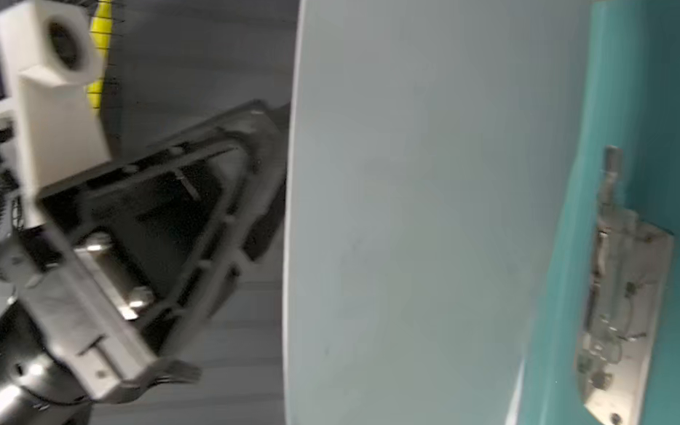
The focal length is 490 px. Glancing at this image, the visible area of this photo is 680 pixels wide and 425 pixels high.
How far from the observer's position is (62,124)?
0.191m

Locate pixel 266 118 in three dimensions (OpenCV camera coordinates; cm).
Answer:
(-2.3, -2.7, 14.4)

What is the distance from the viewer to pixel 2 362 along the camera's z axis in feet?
0.650

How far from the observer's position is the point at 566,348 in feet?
0.967

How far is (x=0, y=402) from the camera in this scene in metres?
0.203

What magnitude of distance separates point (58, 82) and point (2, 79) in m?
0.021

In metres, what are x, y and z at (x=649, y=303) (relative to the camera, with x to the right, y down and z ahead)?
(0.144, 0.039, 0.249)

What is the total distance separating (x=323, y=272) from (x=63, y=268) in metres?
0.108

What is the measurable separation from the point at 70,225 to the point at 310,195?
10.9 cm

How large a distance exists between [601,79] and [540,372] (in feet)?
0.533

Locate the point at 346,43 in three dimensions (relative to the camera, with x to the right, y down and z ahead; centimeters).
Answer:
(0.1, -2.5, 7.7)

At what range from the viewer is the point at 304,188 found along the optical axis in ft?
0.256

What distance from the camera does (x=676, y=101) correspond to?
0.775 ft

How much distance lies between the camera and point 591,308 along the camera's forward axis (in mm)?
279

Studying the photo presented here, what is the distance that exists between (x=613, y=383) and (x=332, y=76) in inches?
10.06

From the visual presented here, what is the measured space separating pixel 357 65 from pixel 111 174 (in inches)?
4.13

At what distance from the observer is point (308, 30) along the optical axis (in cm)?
7.1

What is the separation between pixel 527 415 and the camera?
0.323 meters
